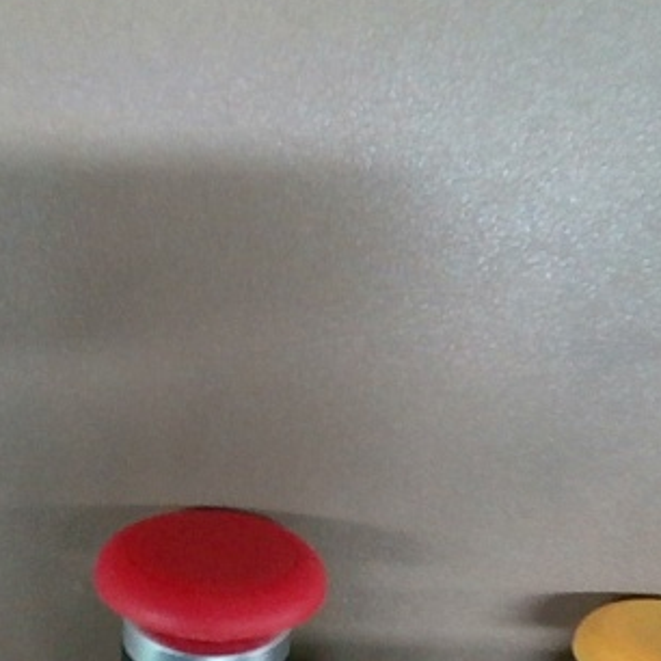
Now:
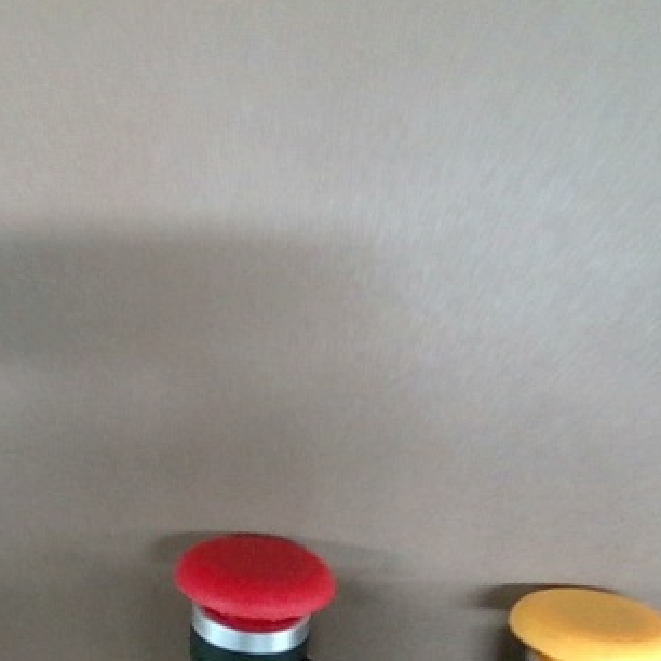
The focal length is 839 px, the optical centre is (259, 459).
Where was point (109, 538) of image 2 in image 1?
[22, 522]
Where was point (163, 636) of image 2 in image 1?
[97, 652]
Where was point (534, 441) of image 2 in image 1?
[611, 394]
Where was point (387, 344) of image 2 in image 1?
[407, 253]
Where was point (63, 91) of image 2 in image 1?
out of view
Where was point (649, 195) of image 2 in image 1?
out of view
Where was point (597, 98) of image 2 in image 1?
out of view
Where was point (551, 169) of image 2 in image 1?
out of view
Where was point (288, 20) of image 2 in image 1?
out of view
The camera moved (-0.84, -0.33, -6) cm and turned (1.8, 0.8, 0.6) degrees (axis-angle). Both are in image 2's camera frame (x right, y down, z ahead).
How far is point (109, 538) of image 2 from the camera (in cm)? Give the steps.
Match in image 1: (22, 522)
Lens distortion: small
With the camera's turn undone = (22, 522) rotated by (-1.8, -0.8, -0.6) degrees = (9, 551)
Parallax in x = 9 - 109 = -100 px
Pixels from centre = 9 - 259 = -250 px
Depth = (focal length · move right - pixels from centre · move ahead) / parallax = (839 · (-0.84) - (-250) · (-6)) / (-100) = (-704.76 - 1500) / (-100) = -2204.76 / (-100) = 22.0 cm
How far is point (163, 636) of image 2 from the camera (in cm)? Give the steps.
Match in image 1: (97, 652)
Lens distortion: small
With the camera's turn undone = (97, 652) rotated by (-1.8, -0.8, -0.6) degrees = (86, 682)
Parallax in x = 86 - 163 = -77 px
Pixels from centre = 86 - 259 = -173 px
Depth = (focal length · move right - pixels from centre · move ahead) / parallax = (839 · (-0.84) - (-173) · (-6)) / (-77) = (-704.76 - 1038) / (-77) = -1742.76 / (-77) = 22.6 cm
